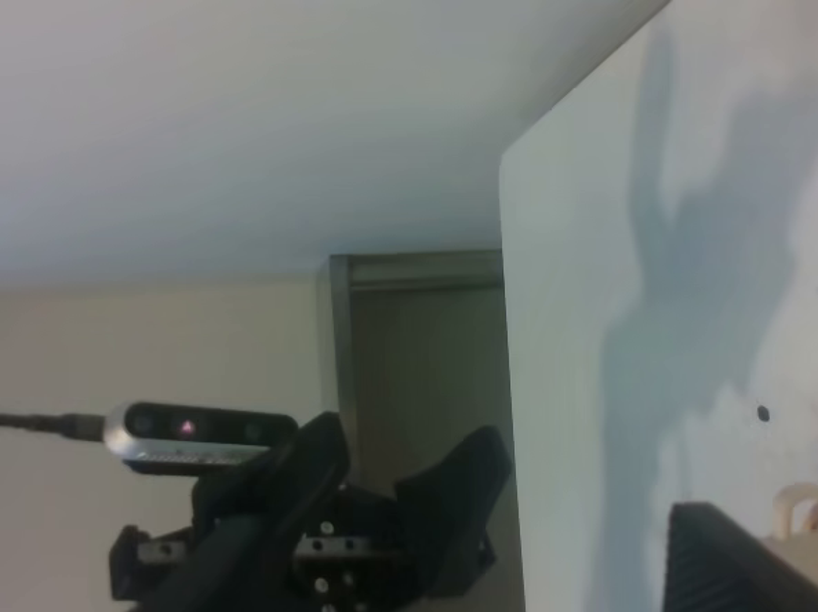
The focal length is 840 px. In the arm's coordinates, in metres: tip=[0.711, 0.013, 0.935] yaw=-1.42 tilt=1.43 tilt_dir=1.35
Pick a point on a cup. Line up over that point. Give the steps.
Cup: at (807, 513)
Where the gripper would land: right of the image
Gap right in the image ≈ -0.149 m
Gap up in the image ≈ -0.038 m
Image right, in the arm's axes = (cos(yaw), sin(yaw)) = (cos(-1.42), sin(-1.42)) = (0.150, -0.989)
Image up, in the arm's axes = (-sin(yaw), cos(yaw)) = (0.989, 0.150)
Move = gap right * image right + gap up * image up = -0.149 * (0.150, -0.989) + (-0.038) * (0.989, 0.150) = (-0.060, 0.142) m
Goal = tip + move = (0.711, 0.013) + (-0.060, 0.142) = (0.651, 0.155) m
Distance to move = sqrt((-0.060)^2 + 0.142^2) = 0.154 m
Already lined up (within 0.02 m)? 0.154 >= 0.02, so no
